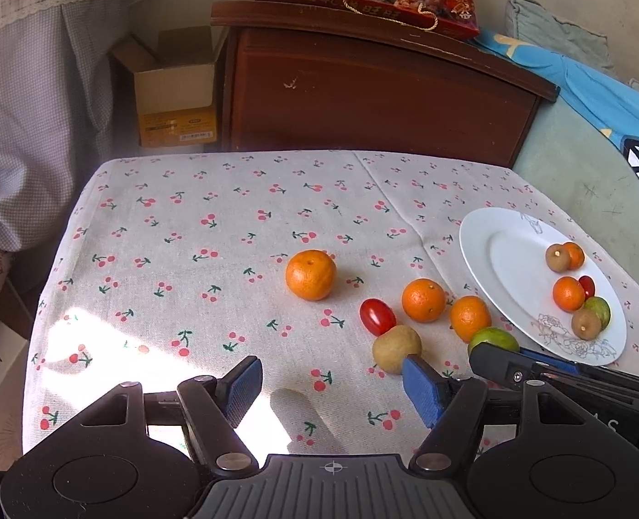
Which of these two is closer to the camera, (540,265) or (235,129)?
(540,265)

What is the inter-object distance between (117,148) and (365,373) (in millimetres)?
480

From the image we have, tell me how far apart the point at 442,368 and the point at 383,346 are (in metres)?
0.047

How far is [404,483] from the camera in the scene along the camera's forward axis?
0.169ft

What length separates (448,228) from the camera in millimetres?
305

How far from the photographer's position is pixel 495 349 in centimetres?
15.0

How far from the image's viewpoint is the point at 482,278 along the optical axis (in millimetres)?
245

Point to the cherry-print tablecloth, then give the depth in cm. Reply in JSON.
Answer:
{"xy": [225, 247], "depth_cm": 24.4}

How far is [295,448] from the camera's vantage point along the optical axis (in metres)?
0.147

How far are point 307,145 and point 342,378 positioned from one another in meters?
0.307

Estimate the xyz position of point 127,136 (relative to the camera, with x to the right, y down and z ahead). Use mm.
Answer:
(-306, -199, 457)

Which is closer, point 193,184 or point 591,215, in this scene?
point 193,184

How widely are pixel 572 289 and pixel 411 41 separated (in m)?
0.310

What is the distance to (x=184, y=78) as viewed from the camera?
16.61 inches

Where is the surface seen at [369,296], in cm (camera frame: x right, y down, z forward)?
(3.4, 2.5, 23.2)

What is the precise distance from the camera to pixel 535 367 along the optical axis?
0.424 ft

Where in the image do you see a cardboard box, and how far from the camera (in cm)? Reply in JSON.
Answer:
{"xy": [174, 97], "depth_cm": 43.2}

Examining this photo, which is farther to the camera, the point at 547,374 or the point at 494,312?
the point at 494,312

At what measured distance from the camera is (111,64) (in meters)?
0.373
